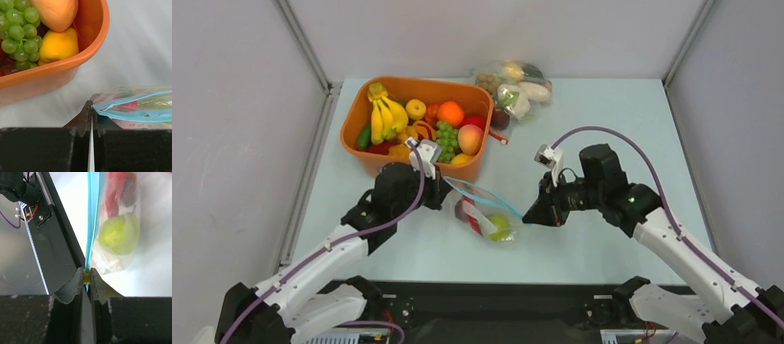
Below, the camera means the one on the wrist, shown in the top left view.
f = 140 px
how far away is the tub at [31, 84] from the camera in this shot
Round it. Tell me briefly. About 20 centimetres from the camera.
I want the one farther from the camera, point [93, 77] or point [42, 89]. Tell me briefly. That's point [93, 77].
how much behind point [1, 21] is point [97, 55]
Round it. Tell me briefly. 16 centimetres more distance.
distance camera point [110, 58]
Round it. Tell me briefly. Somewhere near 34 centimetres.
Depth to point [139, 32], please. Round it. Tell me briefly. Roughly 38 centimetres from the viewpoint.
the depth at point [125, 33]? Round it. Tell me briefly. It's about 37 centimetres away.
